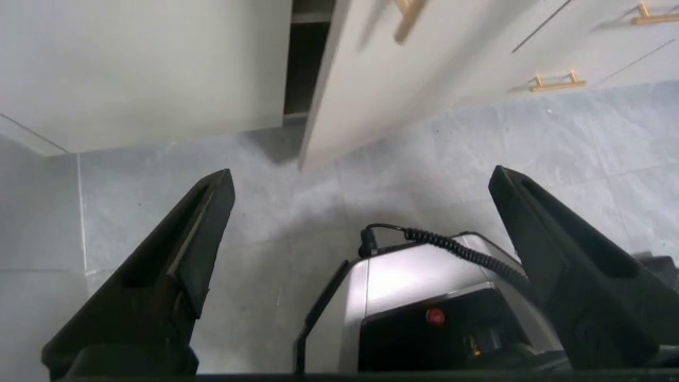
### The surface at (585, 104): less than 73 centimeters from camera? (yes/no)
No

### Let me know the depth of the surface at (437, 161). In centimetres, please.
88.8

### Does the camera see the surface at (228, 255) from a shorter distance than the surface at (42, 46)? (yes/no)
No

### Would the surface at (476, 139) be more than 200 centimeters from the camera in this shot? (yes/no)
No

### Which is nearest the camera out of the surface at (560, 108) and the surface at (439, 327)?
surface at (439, 327)

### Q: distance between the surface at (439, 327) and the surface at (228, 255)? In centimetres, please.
44.7

